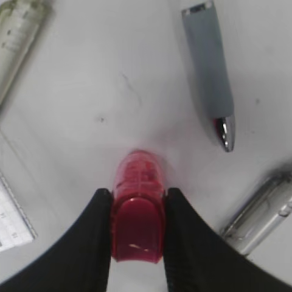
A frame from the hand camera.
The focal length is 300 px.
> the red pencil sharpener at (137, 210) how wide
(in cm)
2 cm
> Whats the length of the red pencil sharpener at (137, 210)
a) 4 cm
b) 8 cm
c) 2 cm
a
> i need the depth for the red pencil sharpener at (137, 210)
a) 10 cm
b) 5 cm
a
